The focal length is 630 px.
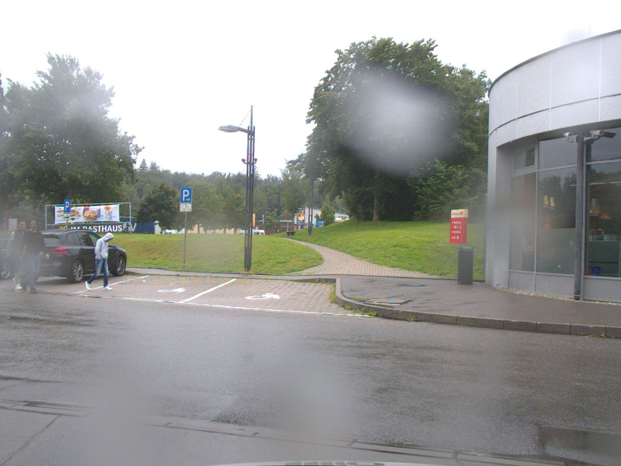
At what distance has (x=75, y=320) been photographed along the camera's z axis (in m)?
11.2

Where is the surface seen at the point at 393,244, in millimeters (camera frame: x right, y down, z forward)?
(3939, 526, 29793)

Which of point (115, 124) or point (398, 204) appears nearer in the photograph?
point (398, 204)

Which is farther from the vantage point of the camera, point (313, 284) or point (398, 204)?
point (398, 204)

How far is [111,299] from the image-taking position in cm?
1499

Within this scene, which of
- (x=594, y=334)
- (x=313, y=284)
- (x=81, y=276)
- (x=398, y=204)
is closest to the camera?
(x=594, y=334)

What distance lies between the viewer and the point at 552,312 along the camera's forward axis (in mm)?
11204

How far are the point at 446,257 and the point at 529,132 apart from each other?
42.9 ft

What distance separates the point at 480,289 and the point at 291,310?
5442mm

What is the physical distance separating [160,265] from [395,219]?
27.0m

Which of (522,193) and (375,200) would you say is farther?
(375,200)

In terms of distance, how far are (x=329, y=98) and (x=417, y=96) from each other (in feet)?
20.1

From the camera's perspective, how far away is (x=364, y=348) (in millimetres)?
8403

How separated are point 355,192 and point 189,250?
23.9m

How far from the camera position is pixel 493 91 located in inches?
709

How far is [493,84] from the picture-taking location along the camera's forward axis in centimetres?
1748

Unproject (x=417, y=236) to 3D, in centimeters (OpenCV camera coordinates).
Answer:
(533, 16, 3113)

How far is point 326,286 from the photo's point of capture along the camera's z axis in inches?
711

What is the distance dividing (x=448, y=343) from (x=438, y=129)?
1502 inches

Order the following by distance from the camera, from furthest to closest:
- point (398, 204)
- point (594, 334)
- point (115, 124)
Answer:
point (115, 124), point (398, 204), point (594, 334)

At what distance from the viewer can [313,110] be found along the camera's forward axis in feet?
150

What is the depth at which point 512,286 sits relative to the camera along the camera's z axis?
16.9 metres

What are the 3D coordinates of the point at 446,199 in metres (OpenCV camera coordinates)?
(8.78, -2.04, 40.68)
